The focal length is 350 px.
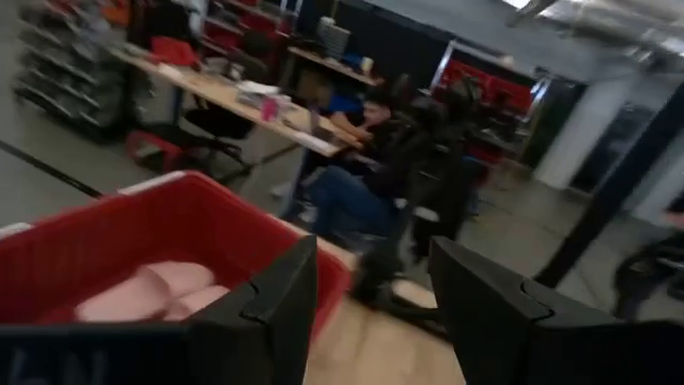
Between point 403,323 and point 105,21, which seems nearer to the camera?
point 403,323

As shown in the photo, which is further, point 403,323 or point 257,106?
point 257,106

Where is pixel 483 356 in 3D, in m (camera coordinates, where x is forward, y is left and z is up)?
(0.074, -0.030, -0.035)

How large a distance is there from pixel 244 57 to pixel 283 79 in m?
1.996

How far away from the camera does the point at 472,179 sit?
6.974 feet

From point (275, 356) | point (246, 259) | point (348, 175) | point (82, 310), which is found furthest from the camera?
point (348, 175)

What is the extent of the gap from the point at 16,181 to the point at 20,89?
1.191 m

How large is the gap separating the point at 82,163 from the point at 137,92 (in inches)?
29.63

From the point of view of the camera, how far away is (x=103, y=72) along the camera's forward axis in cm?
260.9

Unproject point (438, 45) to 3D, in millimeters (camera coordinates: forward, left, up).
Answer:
(4614, -1265, 2011)

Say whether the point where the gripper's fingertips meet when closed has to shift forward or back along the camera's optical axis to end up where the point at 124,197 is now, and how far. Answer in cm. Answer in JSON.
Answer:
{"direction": "forward", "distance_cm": 49.7}

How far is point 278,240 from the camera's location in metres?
0.758

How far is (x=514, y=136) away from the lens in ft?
13.295

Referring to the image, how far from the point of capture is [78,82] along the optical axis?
8.778 ft

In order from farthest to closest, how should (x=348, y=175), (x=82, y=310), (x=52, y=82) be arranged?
1. (x=52, y=82)
2. (x=348, y=175)
3. (x=82, y=310)

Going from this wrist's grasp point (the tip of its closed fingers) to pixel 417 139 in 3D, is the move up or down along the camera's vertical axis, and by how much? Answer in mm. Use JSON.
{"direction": "up", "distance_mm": 129}

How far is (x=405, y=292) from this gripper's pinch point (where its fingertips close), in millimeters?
991

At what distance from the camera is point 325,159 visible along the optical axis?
2485 millimetres

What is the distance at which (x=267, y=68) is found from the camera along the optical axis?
2910 millimetres

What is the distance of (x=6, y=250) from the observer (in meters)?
0.454

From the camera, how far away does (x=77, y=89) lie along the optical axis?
2.670 metres

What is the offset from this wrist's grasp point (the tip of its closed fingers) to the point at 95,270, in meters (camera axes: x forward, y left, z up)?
(0.519, 0.467, -0.118)

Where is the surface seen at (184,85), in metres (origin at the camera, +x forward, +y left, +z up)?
(2.319, 1.081, 0.745)

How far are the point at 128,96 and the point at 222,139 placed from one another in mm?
853

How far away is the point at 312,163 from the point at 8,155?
6.826 feet

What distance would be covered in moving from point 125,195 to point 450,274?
2.193ft

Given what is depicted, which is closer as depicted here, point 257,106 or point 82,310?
point 82,310
